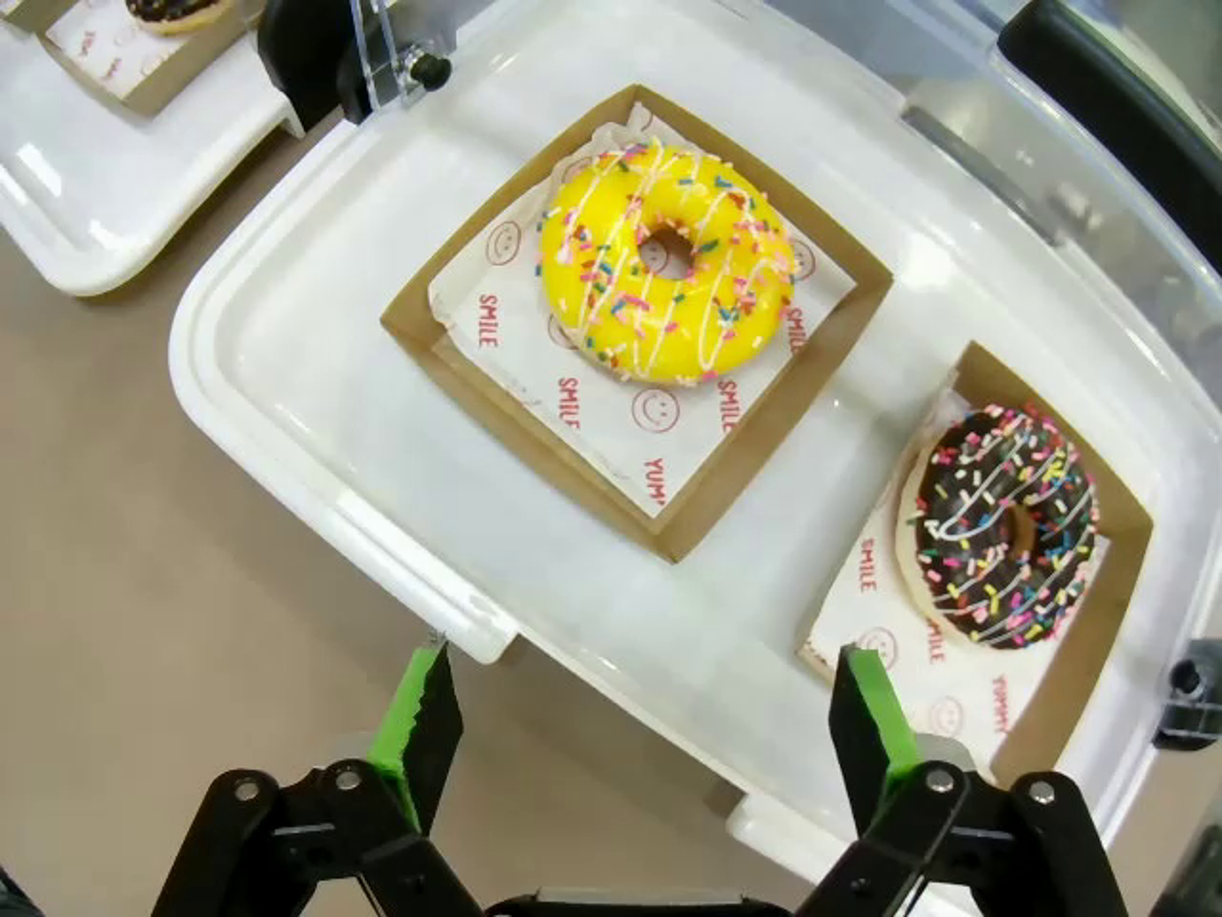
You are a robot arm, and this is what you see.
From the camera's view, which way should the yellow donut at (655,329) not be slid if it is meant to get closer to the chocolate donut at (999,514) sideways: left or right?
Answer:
Left
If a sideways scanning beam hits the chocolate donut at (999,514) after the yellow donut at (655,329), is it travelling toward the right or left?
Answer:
Right
